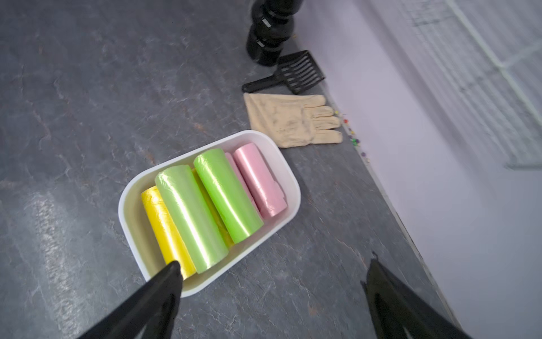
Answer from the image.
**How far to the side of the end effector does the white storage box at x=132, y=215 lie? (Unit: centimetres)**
18.2 cm left

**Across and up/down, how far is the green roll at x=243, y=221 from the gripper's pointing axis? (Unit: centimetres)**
4.0 cm left and 9.4 cm down

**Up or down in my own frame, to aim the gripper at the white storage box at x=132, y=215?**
down

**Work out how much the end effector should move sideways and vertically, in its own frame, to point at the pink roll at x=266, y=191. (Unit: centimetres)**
1.1 cm left and 9.8 cm down

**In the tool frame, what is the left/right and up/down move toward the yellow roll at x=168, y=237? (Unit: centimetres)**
13.8 cm left and 10.3 cm down

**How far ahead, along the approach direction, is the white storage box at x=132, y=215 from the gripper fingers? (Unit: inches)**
5.1 in

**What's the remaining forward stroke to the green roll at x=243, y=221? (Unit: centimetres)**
14.0 cm

